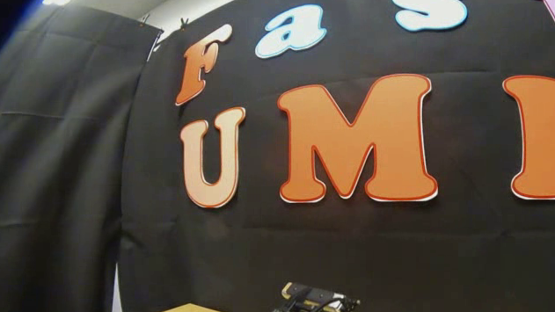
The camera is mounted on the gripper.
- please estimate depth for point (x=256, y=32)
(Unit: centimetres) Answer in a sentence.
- Point (x=256, y=32) appears at a camera distance of 85.6 cm.
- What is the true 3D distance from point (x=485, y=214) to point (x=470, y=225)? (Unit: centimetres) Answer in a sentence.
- Going straight from point (x=485, y=214) to point (x=470, y=225) covers 3.9 cm.
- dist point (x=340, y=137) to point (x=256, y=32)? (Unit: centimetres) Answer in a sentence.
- The actual distance between point (x=340, y=137) and point (x=256, y=32) is close to 55.0 cm.
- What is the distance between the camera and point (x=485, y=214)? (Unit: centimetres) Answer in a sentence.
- Point (x=485, y=214) appears at a camera distance of 40.2 cm.
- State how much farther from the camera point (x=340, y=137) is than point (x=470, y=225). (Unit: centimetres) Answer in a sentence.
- Behind point (x=470, y=225), at a greater camera distance, sits point (x=340, y=137), by 17.1 cm.
